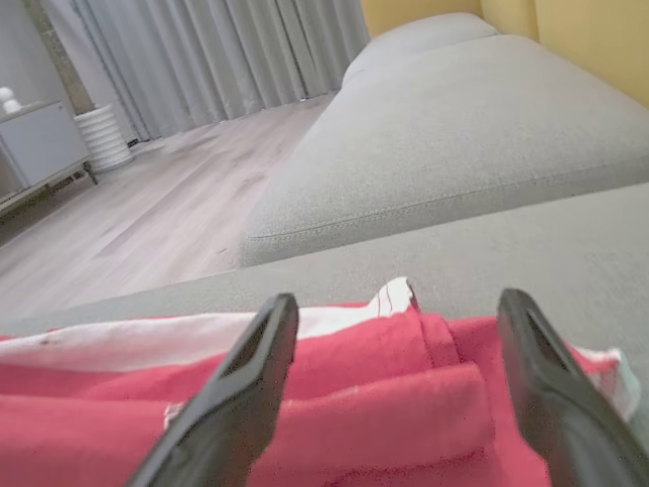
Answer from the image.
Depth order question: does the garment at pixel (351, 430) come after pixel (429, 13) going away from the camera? no
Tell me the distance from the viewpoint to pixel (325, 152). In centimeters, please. 74.4
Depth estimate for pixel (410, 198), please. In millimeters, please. 567
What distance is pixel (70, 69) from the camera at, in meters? 3.196
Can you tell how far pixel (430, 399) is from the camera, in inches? 6.4
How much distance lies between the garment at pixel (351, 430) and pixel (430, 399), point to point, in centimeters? 2.9
